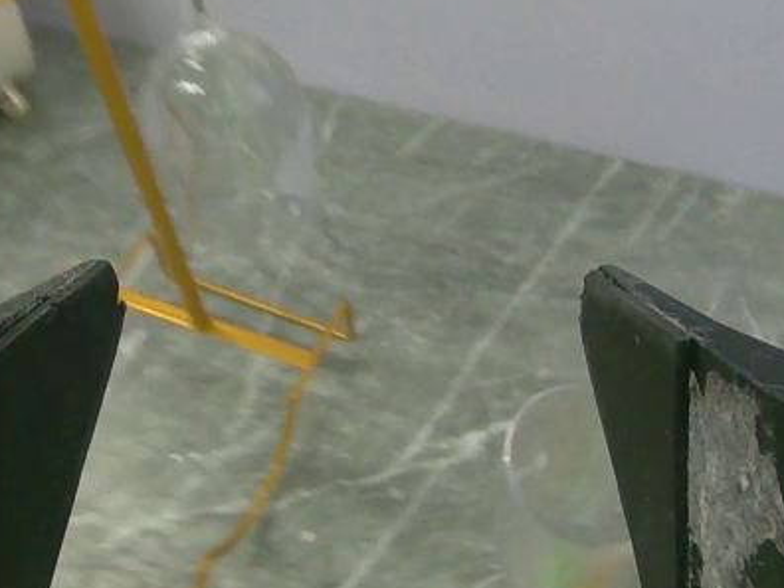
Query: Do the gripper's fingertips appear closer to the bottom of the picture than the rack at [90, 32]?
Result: Yes.
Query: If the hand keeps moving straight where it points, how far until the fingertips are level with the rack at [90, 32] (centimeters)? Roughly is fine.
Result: Estimated 17 cm.
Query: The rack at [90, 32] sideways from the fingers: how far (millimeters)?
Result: 117 mm to the left, approximately.
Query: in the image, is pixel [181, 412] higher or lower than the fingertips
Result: In the image, pixel [181, 412] appears lower than the fingertips.
